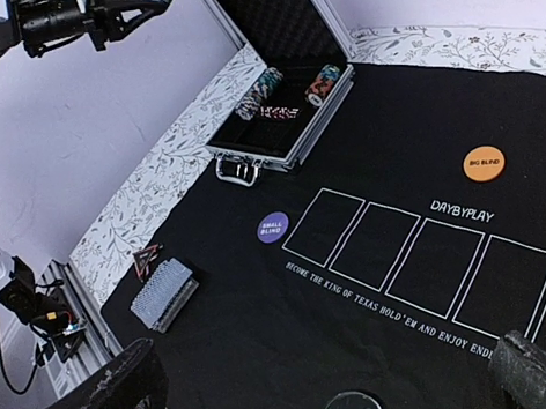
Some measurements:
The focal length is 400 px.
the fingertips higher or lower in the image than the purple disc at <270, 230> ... lower
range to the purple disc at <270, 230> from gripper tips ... 42.0 cm
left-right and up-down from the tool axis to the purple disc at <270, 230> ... left by 6.8 cm and down by 20.9 cm
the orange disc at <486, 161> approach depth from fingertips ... 32.0 cm
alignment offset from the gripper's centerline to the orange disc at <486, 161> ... right by 18.6 cm and down by 9.2 cm
